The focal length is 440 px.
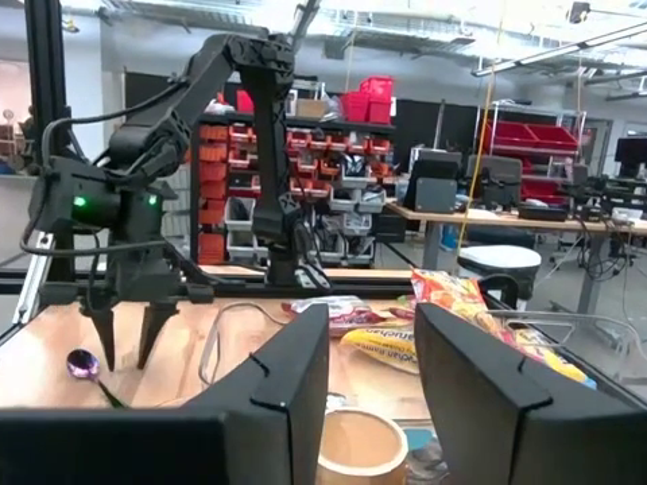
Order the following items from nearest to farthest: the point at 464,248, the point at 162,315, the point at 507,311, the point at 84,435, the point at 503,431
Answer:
the point at 84,435, the point at 503,431, the point at 162,315, the point at 507,311, the point at 464,248

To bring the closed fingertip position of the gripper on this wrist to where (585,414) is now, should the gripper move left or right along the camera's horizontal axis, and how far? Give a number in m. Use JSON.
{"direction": "right", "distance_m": 0.022}

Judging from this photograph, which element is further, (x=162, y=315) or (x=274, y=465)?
(x=162, y=315)

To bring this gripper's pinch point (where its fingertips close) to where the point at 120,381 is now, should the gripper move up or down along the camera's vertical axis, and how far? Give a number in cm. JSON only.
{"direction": "down", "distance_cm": 13.2}

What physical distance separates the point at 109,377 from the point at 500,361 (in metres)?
0.502

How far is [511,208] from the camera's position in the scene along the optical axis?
2732 millimetres

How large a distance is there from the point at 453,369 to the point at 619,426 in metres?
0.040

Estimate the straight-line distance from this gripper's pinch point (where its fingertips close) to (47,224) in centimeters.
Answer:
40.6

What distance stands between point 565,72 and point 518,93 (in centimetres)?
59.7

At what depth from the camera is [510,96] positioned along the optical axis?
5.062m

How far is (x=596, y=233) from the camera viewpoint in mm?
2483

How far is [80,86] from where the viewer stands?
4.398 metres

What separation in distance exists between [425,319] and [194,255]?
2.612 metres

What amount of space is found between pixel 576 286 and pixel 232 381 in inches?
156.72

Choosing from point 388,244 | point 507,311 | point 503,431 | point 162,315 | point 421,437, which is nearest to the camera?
point 503,431

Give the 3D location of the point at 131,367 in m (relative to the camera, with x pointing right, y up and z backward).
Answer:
(-0.221, -0.144, -0.503)

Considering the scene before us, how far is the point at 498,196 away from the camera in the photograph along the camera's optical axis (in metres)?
2.751

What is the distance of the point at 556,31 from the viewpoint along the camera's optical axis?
14.952ft

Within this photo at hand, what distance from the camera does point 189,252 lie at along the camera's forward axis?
8.502 feet

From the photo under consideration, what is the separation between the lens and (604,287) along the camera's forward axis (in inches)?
139.22

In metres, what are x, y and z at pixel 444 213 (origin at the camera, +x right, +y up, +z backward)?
(0.645, 0.155, -2.328)

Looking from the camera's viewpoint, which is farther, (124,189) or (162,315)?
(162,315)

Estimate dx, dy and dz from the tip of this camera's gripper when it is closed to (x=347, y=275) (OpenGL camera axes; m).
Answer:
(0.034, -0.045, -0.729)

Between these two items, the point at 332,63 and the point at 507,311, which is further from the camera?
the point at 332,63

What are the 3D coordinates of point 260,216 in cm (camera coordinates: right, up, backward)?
(-10.3, 4.3, -72.3)

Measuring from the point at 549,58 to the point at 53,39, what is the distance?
5524 mm

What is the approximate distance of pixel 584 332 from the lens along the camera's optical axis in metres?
2.695
